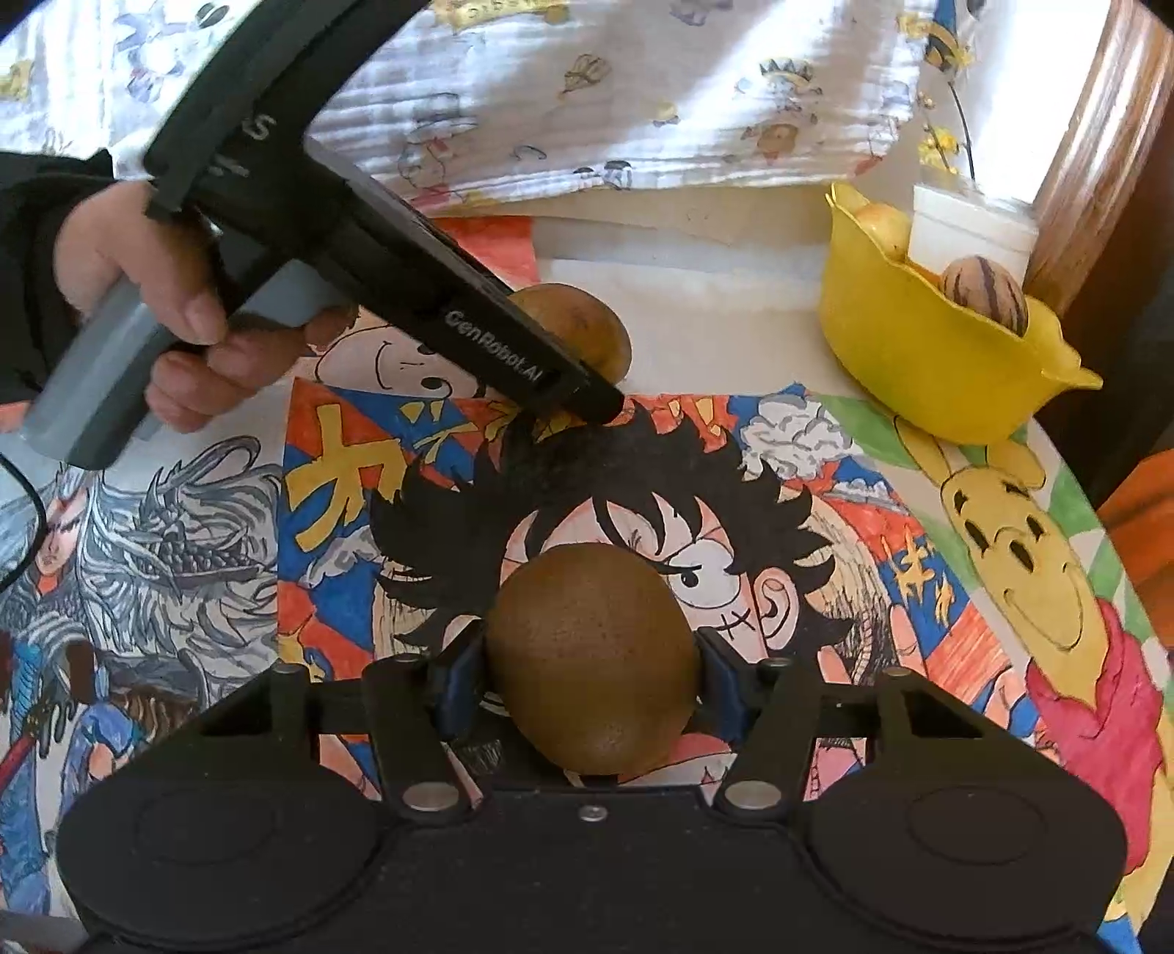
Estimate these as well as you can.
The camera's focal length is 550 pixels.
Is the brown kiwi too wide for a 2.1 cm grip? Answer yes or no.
yes
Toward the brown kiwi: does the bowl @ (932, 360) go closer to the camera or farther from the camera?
closer
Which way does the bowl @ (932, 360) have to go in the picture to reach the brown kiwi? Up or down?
down
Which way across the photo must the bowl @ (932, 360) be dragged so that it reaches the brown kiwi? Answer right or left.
left
